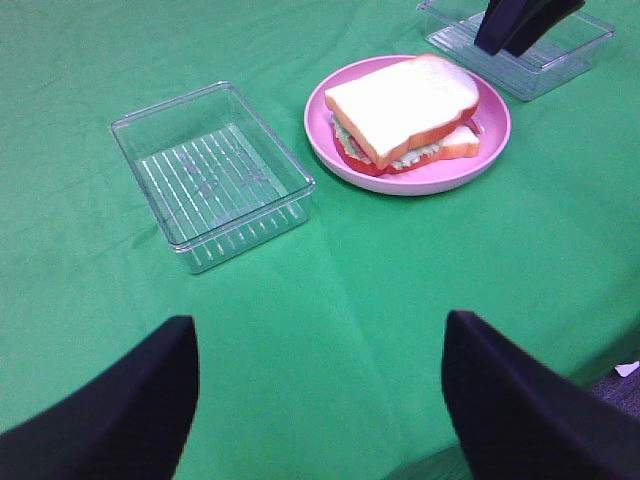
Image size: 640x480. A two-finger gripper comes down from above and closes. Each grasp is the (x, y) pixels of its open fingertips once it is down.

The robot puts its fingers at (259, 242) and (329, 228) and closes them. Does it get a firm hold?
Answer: No

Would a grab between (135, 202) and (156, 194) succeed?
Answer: Yes

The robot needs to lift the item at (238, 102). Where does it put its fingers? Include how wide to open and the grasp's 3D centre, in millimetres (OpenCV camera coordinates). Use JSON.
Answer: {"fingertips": [[237, 141], [273, 128]], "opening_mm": 42, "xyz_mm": [-66, -89, 524]}

